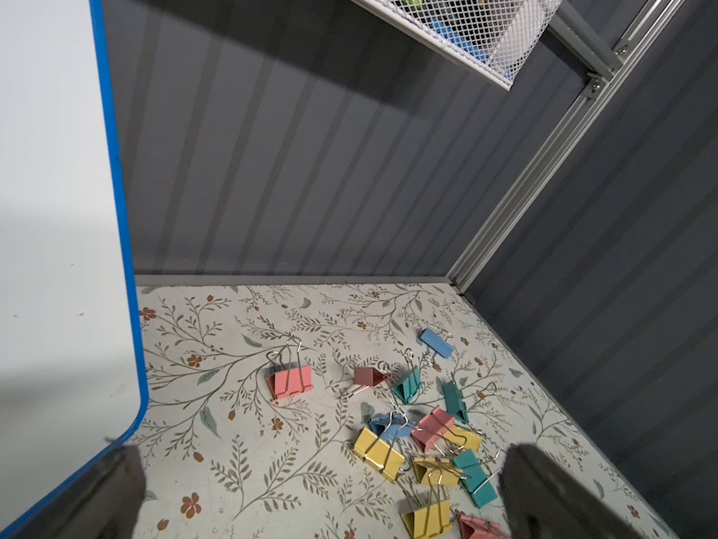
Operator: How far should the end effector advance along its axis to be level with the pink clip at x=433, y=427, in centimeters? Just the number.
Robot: 25.1
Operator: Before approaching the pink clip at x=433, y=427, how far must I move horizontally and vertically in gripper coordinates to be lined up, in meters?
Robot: right 0.136; down 0.292
